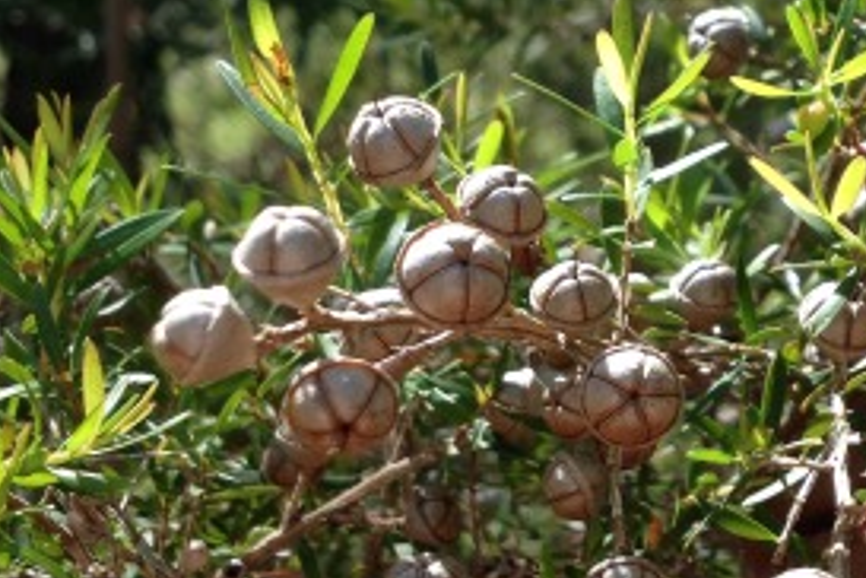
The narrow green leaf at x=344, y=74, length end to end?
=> Roughly 1.3 centimeters.
